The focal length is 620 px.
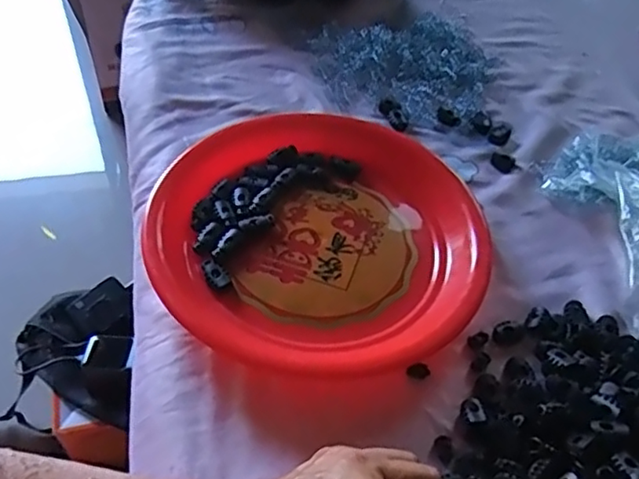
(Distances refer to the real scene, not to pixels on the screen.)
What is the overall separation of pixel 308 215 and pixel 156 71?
0.23 m

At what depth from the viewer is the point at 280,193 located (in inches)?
20.42

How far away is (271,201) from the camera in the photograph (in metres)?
0.51

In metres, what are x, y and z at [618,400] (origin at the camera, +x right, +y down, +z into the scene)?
(0.189, 0.101, 0.393)

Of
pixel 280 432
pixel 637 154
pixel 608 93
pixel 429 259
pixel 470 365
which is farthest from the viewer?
pixel 608 93

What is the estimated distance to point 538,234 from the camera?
52.3 cm

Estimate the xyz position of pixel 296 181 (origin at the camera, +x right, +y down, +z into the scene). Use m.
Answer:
(-0.020, -0.049, 0.528)

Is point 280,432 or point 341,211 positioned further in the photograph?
point 341,211

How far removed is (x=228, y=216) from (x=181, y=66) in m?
0.21

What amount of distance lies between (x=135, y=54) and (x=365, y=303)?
36.6 centimetres

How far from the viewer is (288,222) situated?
0.50 m

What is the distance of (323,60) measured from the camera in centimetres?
64.2

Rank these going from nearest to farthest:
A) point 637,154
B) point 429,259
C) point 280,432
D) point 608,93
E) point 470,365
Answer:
point 280,432 < point 470,365 < point 429,259 < point 637,154 < point 608,93

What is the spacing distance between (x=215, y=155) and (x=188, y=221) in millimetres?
71

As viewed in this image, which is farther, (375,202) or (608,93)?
(608,93)

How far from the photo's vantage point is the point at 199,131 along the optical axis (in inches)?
22.31

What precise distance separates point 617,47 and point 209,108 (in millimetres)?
467

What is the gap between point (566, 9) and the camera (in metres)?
0.75

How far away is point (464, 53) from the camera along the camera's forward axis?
65.9 centimetres

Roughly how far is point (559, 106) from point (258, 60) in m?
0.31

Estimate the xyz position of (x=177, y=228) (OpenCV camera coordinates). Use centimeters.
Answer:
(-10.9, -0.8, 47.5)

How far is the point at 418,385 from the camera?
429mm

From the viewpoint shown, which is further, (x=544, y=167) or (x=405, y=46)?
(x=405, y=46)
